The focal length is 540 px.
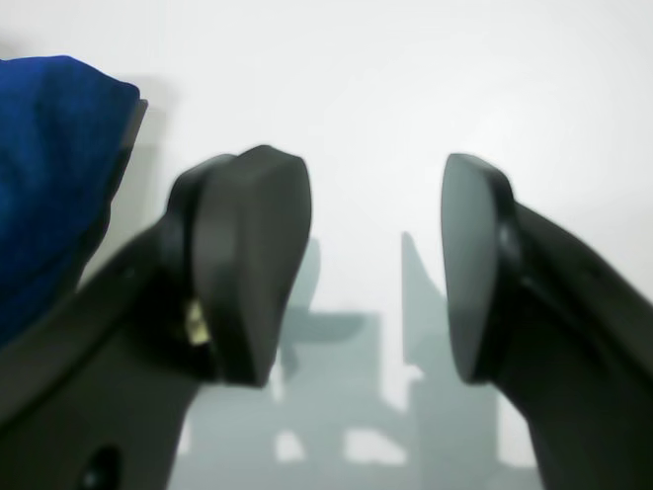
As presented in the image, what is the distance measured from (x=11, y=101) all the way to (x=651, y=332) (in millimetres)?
192

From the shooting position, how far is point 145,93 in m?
0.207

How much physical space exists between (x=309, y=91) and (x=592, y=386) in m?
0.155

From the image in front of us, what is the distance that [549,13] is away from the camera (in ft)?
0.592

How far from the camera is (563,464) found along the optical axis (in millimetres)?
75

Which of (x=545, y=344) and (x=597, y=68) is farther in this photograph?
(x=597, y=68)

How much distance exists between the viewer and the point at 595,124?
17.9 cm

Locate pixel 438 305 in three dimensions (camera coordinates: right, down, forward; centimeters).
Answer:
(4.0, 2.1, 19.0)

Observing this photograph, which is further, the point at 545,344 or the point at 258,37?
the point at 258,37

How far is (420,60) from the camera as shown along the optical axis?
0.619 feet

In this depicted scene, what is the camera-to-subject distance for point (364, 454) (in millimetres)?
196

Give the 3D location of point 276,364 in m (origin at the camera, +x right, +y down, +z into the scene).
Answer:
(-0.017, 0.043, 0.200)

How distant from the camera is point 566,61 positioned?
7.08 inches

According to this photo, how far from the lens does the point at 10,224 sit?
0.179m

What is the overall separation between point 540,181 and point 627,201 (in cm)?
3.1

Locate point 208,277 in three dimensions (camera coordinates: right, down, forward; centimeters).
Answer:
(-1.7, 0.5, 8.3)

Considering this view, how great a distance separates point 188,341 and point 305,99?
12.6 cm

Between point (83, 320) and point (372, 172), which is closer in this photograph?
point (83, 320)

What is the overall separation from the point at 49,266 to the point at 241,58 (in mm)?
97

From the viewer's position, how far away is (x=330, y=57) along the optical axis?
0.637 feet

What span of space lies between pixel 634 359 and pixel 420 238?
13.3 cm
